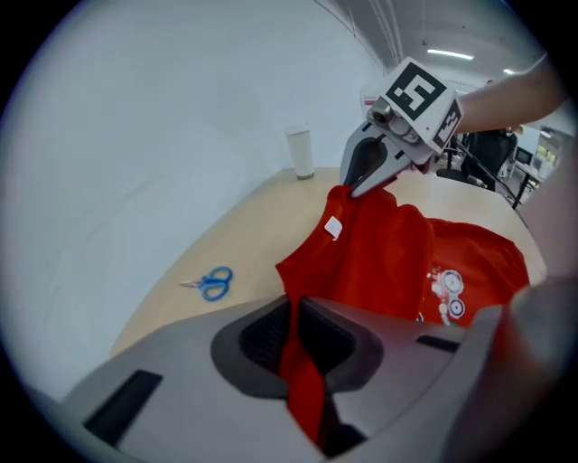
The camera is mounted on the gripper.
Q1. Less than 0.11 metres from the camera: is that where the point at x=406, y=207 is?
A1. No.

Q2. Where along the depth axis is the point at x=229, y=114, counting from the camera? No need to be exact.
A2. 0.39 metres.

